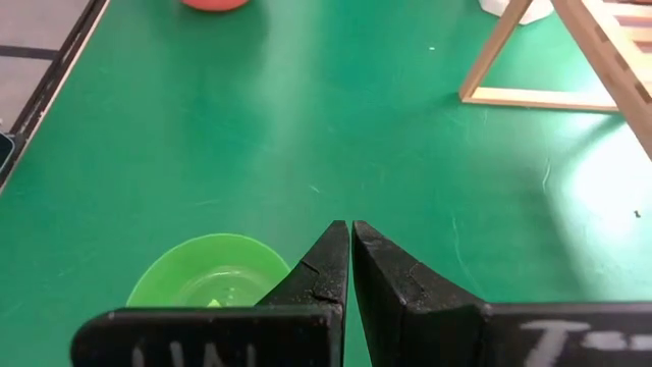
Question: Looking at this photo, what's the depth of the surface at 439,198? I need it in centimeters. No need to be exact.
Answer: The surface at 439,198 sits about 34cm away.

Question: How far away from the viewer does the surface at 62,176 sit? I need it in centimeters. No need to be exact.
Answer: Its depth is about 31cm.

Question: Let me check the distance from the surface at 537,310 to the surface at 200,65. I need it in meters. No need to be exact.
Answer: They're about 0.44m apart.

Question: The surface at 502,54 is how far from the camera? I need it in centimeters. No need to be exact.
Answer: I'd estimate 48cm.

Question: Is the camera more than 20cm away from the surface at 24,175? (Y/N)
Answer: Y

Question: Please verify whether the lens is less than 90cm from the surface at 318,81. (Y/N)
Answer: Y

